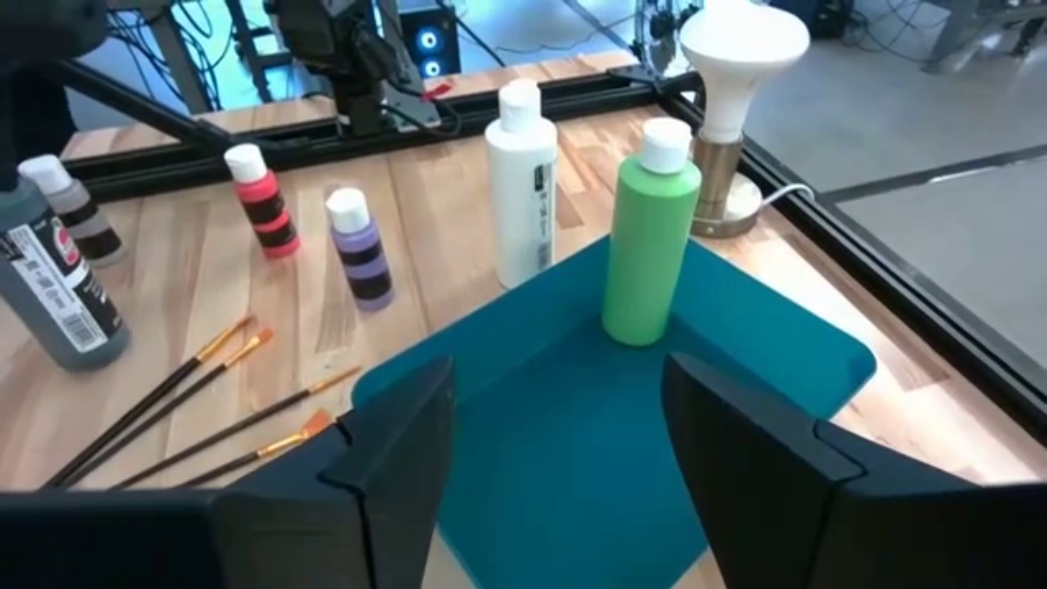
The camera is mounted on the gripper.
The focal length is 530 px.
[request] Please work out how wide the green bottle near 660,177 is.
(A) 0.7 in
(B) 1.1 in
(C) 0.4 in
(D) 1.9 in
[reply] (D) 1.9 in
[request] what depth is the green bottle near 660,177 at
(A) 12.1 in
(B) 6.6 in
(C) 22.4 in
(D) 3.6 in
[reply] (A) 12.1 in
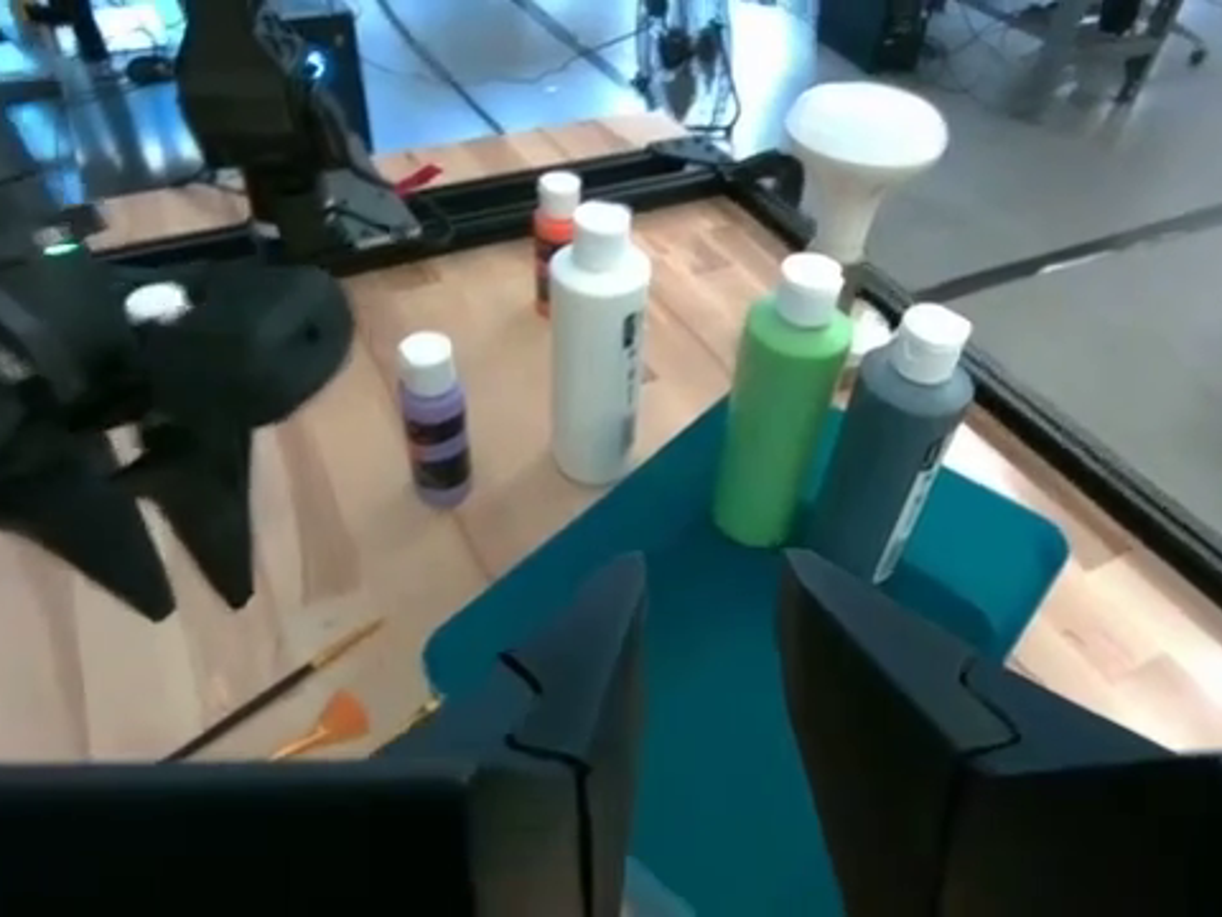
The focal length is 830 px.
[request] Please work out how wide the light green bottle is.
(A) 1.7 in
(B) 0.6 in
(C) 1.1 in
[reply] (A) 1.7 in
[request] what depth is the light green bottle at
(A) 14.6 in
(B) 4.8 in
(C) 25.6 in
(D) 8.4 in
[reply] (A) 14.6 in
